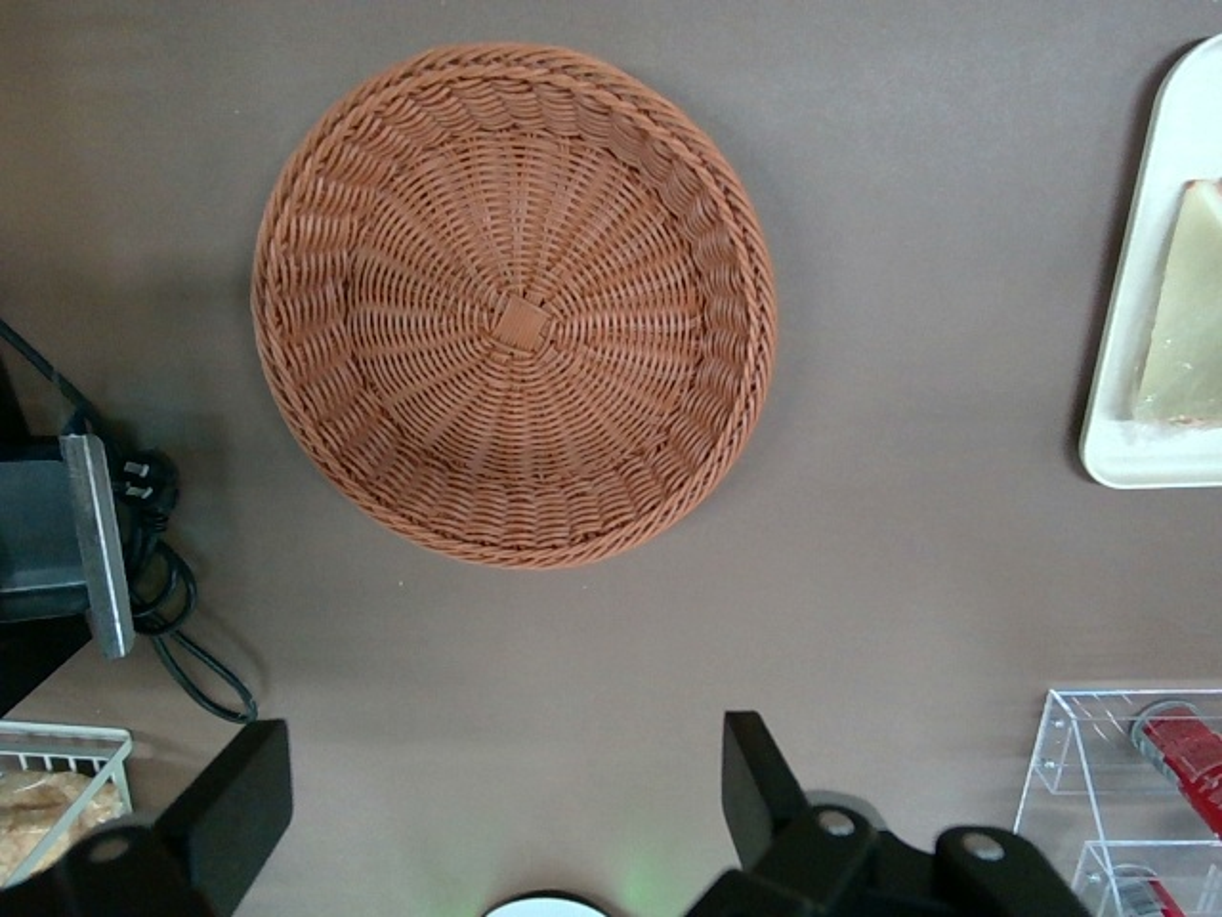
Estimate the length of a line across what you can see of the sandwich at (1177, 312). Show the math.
Real size: about 13.1 cm
Endpoints: (1177, 216), (1177, 425)
Size in pixels = 425 - 216 = 209 px
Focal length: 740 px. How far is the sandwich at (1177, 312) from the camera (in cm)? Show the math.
Distance from the camera = focal length * real size / size in pixels = 740 * 13.1 / 209 = 46.4 cm
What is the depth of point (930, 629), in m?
0.55
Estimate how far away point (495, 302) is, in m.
0.45
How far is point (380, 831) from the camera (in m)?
0.64
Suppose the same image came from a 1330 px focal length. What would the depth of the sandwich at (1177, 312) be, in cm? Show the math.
Distance from the camera = focal length * real size / size in pixels = 1330 * 13.1 / 209 = 83.4 cm
